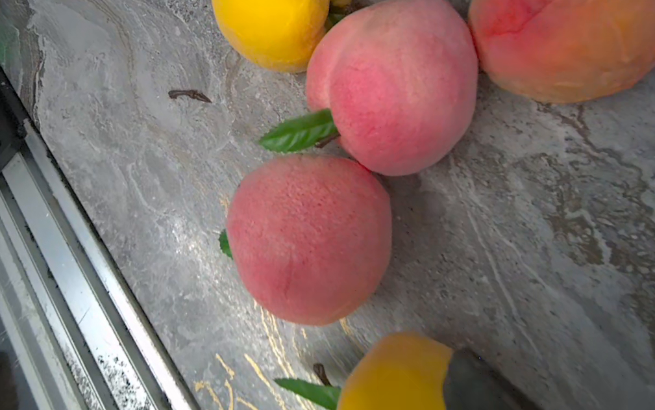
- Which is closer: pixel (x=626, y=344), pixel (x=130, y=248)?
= pixel (x=626, y=344)
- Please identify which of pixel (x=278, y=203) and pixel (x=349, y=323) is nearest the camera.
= pixel (x=278, y=203)
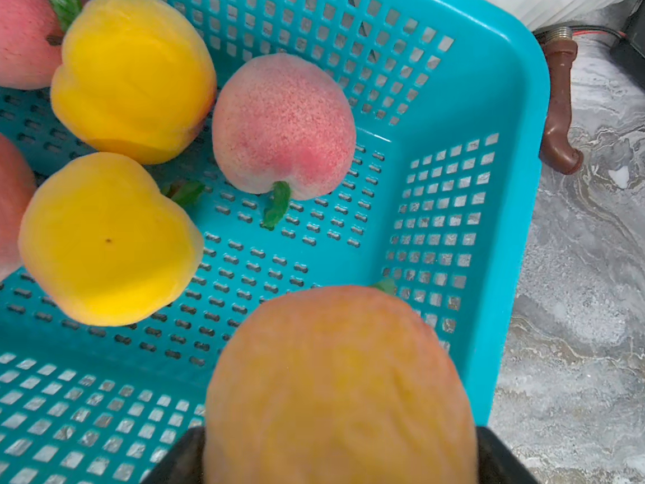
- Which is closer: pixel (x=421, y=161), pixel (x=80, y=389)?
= pixel (x=80, y=389)
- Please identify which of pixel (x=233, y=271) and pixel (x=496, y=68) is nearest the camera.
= pixel (x=496, y=68)
